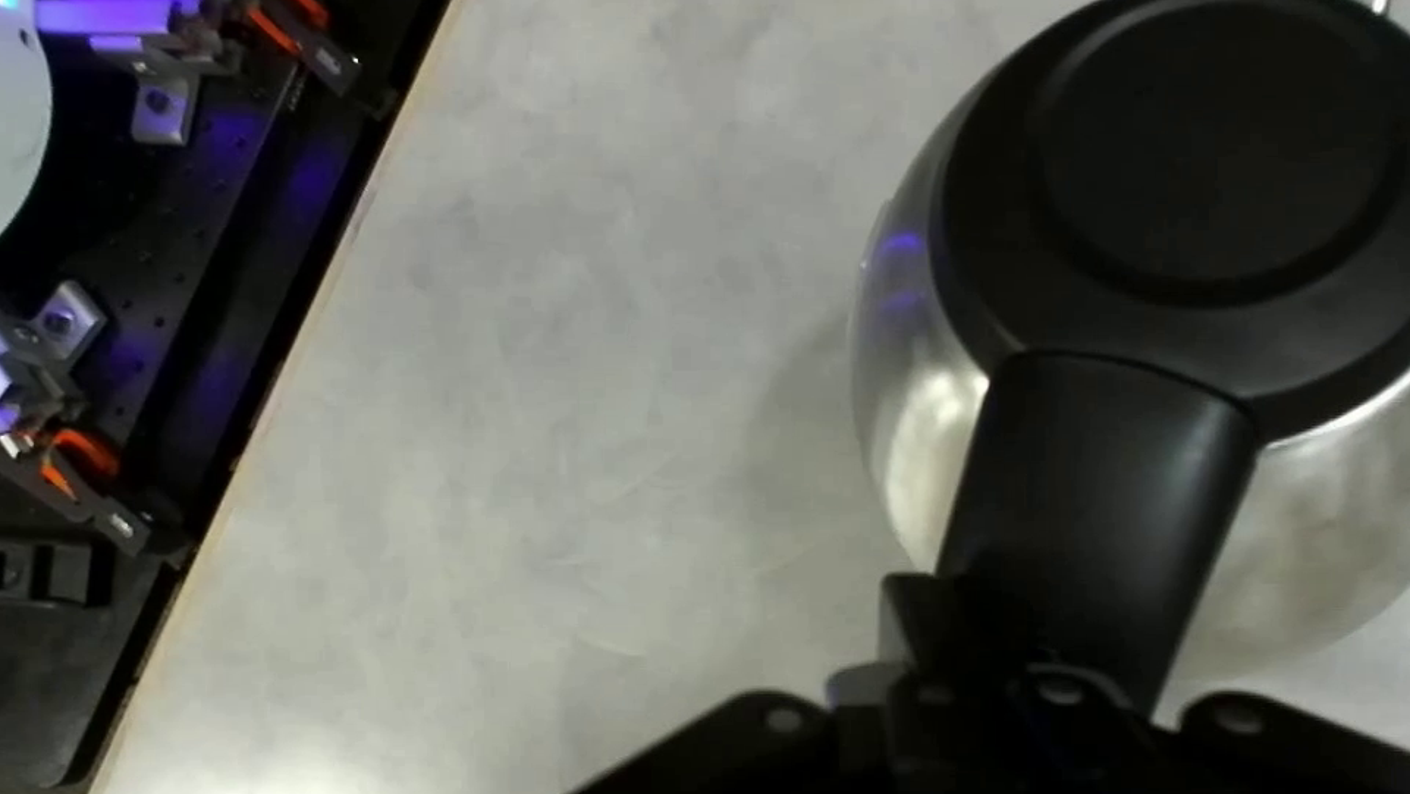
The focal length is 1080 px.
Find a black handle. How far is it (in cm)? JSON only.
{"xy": [1114, 449], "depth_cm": 16.7}
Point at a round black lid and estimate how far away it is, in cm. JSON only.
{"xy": [1211, 192], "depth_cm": 17.1}
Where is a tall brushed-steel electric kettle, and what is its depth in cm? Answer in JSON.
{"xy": [1197, 342], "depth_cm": 16.6}
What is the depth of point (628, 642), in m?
0.43
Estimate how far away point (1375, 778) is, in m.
0.11
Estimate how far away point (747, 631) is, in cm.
41.6
